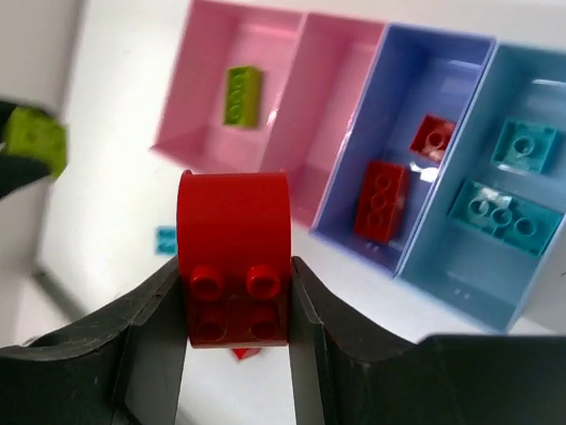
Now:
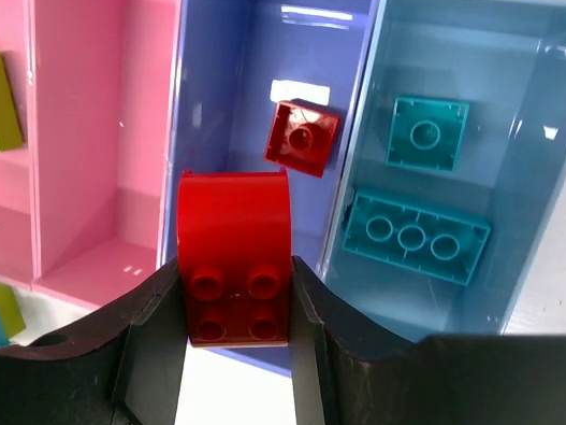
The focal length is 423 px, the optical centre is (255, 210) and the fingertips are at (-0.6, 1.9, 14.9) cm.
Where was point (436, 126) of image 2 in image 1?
[532, 140]
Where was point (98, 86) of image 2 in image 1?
[314, 95]
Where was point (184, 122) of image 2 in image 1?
[358, 127]
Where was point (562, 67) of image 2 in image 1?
out of view
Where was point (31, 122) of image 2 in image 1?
[272, 115]
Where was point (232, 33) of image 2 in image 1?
[406, 72]
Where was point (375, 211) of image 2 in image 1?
[477, 195]
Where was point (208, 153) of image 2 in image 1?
[370, 147]
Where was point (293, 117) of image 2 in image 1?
[433, 126]
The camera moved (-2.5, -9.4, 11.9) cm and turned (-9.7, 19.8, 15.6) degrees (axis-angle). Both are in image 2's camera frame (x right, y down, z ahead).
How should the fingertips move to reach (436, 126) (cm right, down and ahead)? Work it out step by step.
In image 1: (532, 140)
Lens distortion: small
With the camera's turn undone = (532, 140) rotated by (9.7, -19.8, -15.6) degrees = (332, 31)
Shift in x = 332 - 436 = -104 px
Pixels from centre = 332 - 255 = 77 px
Depth = (focal length · move right - pixels from centre · move ahead) / shift = (423 · (-2.5) - 77 · 11.9) / (-104) = (-1057.5 - 916.3) / (-104) = -1973.8 / (-104) = 19.0 cm
Right of the camera = (x - centre x) · depth / focal length = (436 - 255) · 19.0 / 423 = 8.1 cm
Down from the camera = (y - centre y) · depth / focal length = (126 - 210) · 19.0 / 423 = -3.8 cm
Offset = (right, down, depth) - fingertips = (8.1, -3.8, 19.0) - (-0.6, 1.9, 14.9) = (8.7, -5.7, 4.1) cm
Between the fingers? no
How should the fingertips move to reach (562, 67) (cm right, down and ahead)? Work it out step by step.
In image 1: out of view, so can't triangulate
Depth by eye ≈ 16.0 cm
Right of the camera ≈ 11.8 cm
Down from the camera ≈ -5.5 cm
Offset = (right, down, depth) - fingertips = (11.8, -5.5, 16.0) - (-0.6, 1.9, 14.9) = (12.4, -7.4, 1.1) cm
Between the fingers? no
